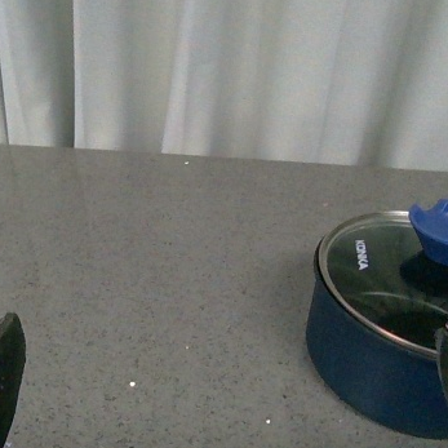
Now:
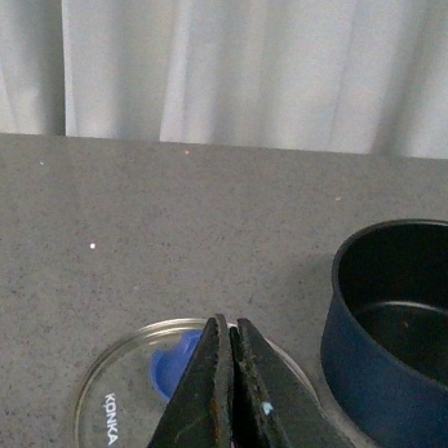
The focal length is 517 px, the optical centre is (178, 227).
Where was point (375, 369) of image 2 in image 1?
[350, 340]
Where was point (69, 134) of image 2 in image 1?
[77, 147]
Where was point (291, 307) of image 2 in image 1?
[280, 297]
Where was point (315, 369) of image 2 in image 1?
[301, 350]
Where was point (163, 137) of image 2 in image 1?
[165, 149]
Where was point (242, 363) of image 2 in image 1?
on the gripper
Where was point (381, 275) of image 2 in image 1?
hidden
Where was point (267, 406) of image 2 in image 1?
on the gripper
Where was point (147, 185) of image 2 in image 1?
[150, 191]
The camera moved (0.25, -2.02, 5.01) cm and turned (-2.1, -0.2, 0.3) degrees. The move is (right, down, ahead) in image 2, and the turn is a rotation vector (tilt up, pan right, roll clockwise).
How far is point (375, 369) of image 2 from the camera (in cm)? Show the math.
Match in image 1: (350, 340)
Lens distortion: small
With the camera's turn undone = (350, 340) rotated by (2.1, 0.2, -0.3) degrees = (351, 320)
Disparity in y = 320 - 369 = -49 px
Pixels from centre = 320 - 227 = 93 px
Depth = (focal length * move down - pixels from centre * move ahead) / disparity = (517 * (-2.02) - 93 * 5.01) / (-49) = (-1044.34 - 465.93) / (-49) = -1510.27 / (-49) = 30.8 cm
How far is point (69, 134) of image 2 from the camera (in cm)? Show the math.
Match in image 1: (77, 147)
Lens distortion: small
With the camera's turn undone = (77, 147) rotated by (2.1, 0.2, -0.3) degrees = (78, 128)
Disparity in x = 78 - 69 = 9 px, too small to triangulate
Estimated depth ~ 70.0 cm
